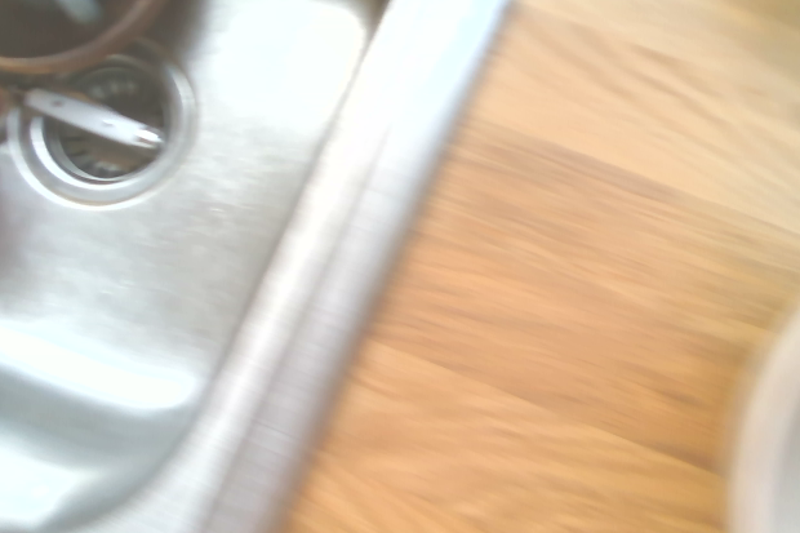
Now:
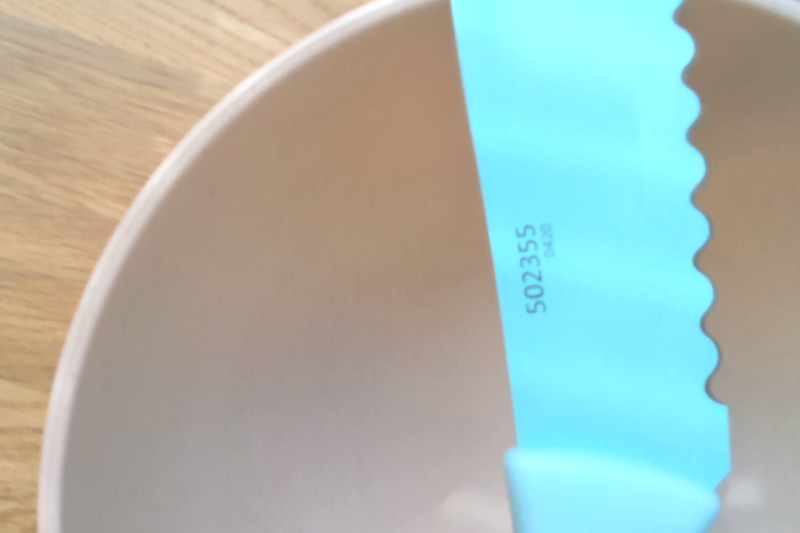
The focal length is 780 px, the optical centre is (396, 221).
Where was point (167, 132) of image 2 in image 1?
[656, 231]
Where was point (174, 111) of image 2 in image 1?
[662, 216]
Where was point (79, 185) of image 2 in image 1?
[591, 265]
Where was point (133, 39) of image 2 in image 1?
[634, 161]
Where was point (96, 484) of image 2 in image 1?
[774, 488]
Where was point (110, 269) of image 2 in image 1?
out of view
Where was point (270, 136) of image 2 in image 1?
out of view
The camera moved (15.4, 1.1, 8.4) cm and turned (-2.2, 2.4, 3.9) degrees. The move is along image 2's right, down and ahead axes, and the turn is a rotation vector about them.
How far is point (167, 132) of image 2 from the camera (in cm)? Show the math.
Match in image 1: (656, 231)
Lens distortion: small
With the camera's turn undone = (656, 231) rotated by (2.2, -2.4, -3.9) degrees = (619, 185)
Parallax in x = 619 - 167 = 452 px
Pixels from centre = 619 - 396 = 223 px
Depth = (focal length * move right - pixels from centre * move ahead) / parallax = (780 * 15.4 - 223 * 8.4) / 452 = (12012 - 1873.2) / 452 = 10138.8 / 452 = 22.4 cm
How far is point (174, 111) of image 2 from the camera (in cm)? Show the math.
Match in image 1: (662, 216)
Lens distortion: small
With the camera's turn undone = (662, 216) rotated by (2.2, -2.4, -3.9) degrees = (624, 170)
Parallax in x = 624 - 174 = 450 px
Pixels from centre = 624 - 396 = 228 px
Depth = (focal length * move right - pixels from centre * move ahead) / parallax = (780 * 15.4 - 228 * 8.4) / 450 = (12012 - 1915.2) / 450 = 10096.8 / 450 = 22.4 cm
